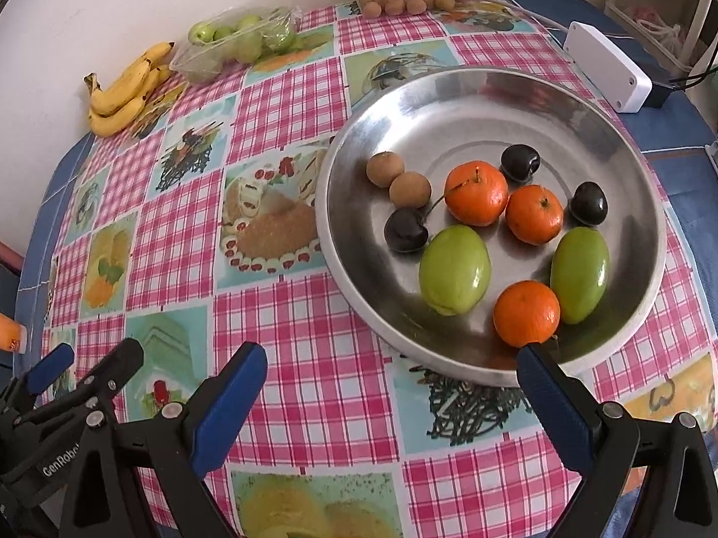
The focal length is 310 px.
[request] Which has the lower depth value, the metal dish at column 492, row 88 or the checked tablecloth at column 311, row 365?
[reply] checked tablecloth
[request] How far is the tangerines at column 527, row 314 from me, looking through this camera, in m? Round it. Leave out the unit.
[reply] 0.14
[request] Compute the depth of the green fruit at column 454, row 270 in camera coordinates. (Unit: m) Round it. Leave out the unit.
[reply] 0.16
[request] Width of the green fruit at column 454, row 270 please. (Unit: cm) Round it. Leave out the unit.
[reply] 4
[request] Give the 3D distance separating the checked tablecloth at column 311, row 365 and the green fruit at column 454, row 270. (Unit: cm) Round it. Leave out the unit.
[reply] 11
